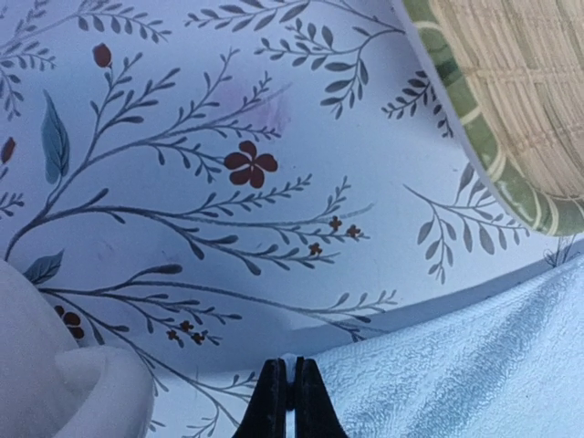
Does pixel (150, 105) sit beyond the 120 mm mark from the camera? no
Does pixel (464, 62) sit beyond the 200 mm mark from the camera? no
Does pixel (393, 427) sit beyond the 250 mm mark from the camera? no
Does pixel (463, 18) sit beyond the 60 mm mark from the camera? yes
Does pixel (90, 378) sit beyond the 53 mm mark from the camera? yes
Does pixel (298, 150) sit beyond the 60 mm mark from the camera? yes
